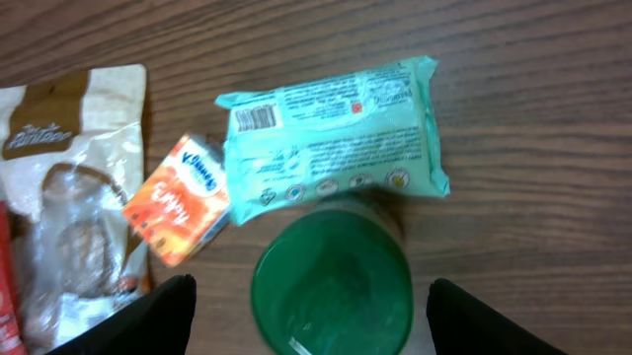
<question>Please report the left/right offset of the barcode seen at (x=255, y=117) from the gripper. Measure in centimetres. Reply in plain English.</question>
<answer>To line the gripper up with the barcode seen at (x=255, y=117), it needs to move 3.4 cm left.</answer>
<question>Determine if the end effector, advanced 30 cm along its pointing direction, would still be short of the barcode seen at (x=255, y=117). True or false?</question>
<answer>false</answer>
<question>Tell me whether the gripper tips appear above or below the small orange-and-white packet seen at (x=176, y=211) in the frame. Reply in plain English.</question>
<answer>In the frame, the gripper tips are below the small orange-and-white packet seen at (x=176, y=211).</answer>
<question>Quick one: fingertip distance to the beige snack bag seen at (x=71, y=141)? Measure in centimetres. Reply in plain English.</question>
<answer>The gap from the gripper tips to the beige snack bag seen at (x=71, y=141) is around 21.3 cm.</answer>
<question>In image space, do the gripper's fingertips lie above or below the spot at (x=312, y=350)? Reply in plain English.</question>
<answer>The gripper's fingertips appear above the spot at (x=312, y=350) in the image.</answer>
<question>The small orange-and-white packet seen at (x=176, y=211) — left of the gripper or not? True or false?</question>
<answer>true</answer>
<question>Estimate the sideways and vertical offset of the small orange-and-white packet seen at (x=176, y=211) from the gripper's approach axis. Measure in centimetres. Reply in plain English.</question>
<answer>The in-plane displacement from the gripper axis to the small orange-and-white packet seen at (x=176, y=211) amounts to 8.8 cm left and 3.4 cm down.</answer>
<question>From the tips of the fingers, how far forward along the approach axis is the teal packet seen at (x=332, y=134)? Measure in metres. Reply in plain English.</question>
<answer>The axial distance from the jaws to the teal packet seen at (x=332, y=134) is 0.101 m.</answer>
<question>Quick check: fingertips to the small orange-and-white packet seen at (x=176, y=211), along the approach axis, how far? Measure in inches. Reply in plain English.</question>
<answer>The forward distance from the fingertips along the gripper's axis to the small orange-and-white packet seen at (x=176, y=211) is 4.1 in.</answer>
